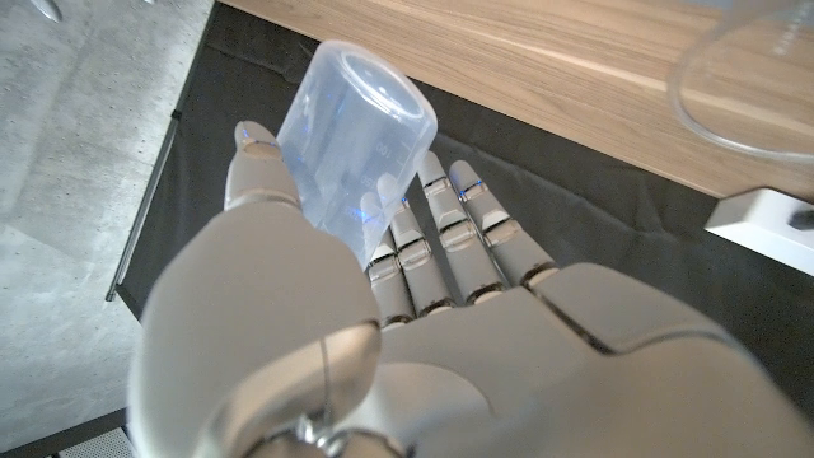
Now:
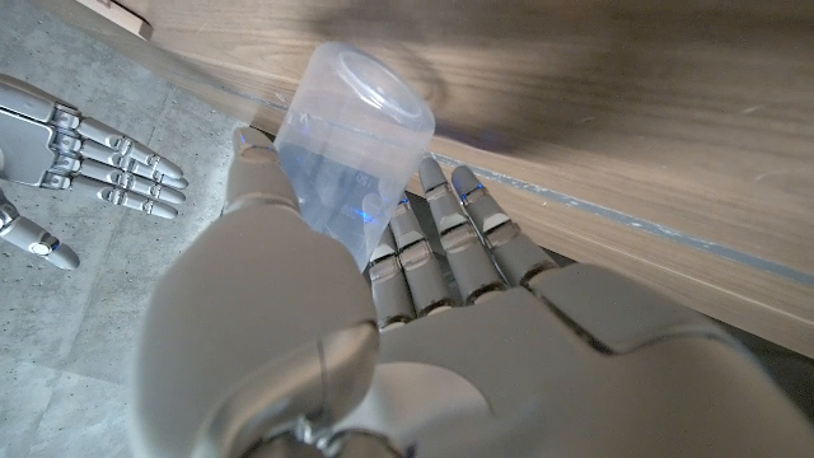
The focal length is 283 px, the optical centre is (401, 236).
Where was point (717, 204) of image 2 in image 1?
out of view
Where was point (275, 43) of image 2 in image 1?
out of view
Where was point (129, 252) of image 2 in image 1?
[79, 112]
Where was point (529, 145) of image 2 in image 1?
out of view
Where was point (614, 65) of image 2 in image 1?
out of view
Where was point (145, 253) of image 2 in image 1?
[98, 119]
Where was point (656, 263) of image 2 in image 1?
[531, 44]
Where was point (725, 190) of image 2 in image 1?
out of view
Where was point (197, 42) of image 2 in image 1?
out of view
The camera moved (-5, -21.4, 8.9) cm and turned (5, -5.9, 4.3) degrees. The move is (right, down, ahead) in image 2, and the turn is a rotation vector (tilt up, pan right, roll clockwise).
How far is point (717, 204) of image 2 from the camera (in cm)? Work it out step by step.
Match in image 1: out of view, so can't triangulate
Estimated depth ≈ 12.2 cm
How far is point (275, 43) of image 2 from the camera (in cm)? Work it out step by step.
Match in image 1: out of view, so can't triangulate
Estimated depth ≈ 17.6 cm
